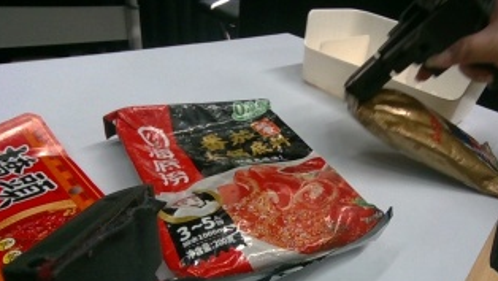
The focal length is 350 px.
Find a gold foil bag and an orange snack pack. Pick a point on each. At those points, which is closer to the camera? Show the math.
Gold foil bag: pixel (411, 127), depth: about 31.2 cm
Orange snack pack: pixel (26, 189), depth: about 21.8 cm
Comparison: 21.8 < 31.2
Closer: orange snack pack
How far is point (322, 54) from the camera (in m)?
0.445
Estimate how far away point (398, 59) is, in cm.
28.9
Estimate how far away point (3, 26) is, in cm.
134.7
